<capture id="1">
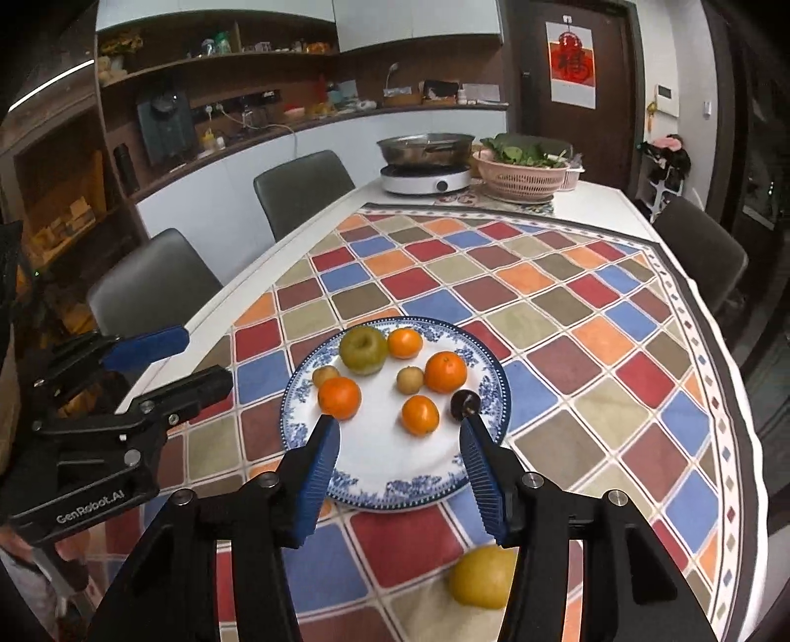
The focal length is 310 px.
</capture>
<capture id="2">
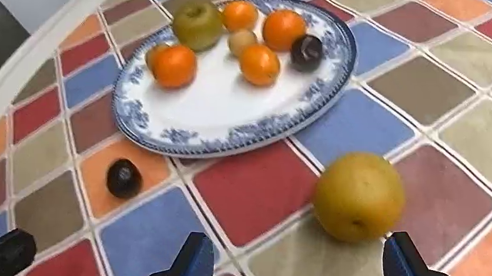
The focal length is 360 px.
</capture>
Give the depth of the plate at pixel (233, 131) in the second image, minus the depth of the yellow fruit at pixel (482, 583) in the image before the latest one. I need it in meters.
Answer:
0.118 m
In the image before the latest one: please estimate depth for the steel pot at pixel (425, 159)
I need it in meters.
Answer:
about 0.637 m
